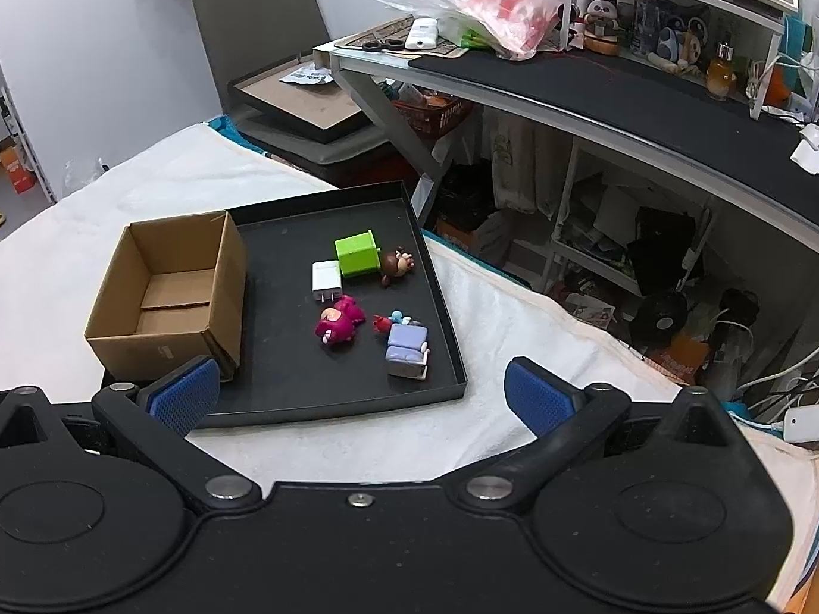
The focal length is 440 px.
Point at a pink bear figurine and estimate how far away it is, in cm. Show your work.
Location: (340, 324)
Edge pixels: (326, 308), (354, 338)
Size in pixels = √((354 - 326)² + (338 - 308)²) = 41 px
Real size ≈ 4.6 cm
Depth = focal length × real size / size in pixels = 440 × 4.6 / 41 = 49.4 cm
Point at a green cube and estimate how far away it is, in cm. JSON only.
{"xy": [358, 253], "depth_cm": 54.2}
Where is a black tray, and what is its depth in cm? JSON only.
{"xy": [337, 407], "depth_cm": 41.6}
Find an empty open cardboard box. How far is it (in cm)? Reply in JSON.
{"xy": [170, 336], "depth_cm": 39.8}
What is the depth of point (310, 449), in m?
0.406
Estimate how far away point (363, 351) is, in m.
0.488
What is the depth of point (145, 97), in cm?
168.1
